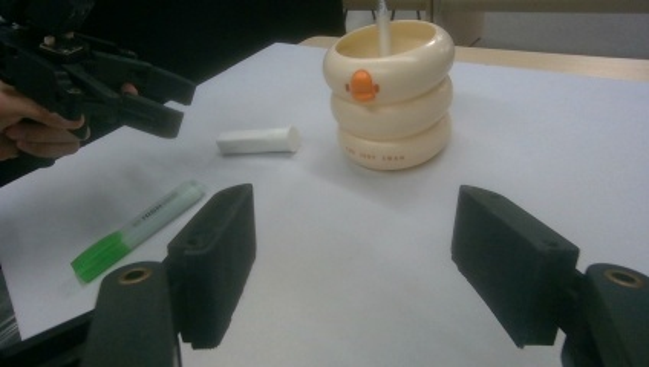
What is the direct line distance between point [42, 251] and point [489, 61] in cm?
56.0 centimeters
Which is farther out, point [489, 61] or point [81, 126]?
point [489, 61]
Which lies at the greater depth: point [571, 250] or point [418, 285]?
point [418, 285]
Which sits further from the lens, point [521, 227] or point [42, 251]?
point [42, 251]
